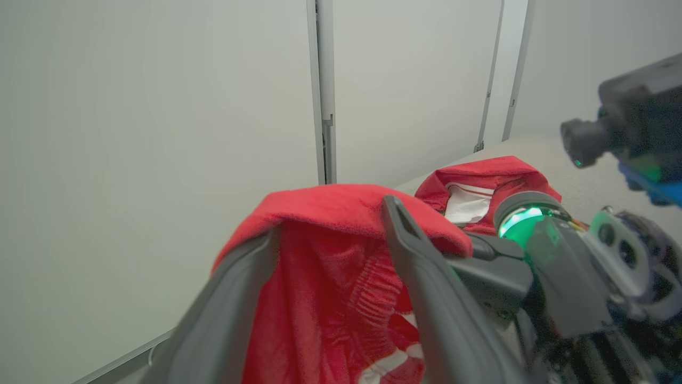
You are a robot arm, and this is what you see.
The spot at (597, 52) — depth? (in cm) 94.3
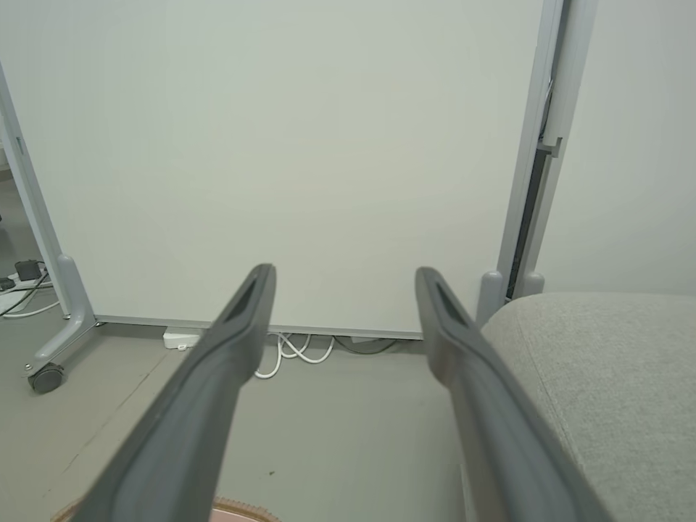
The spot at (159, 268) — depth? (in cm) 79.3
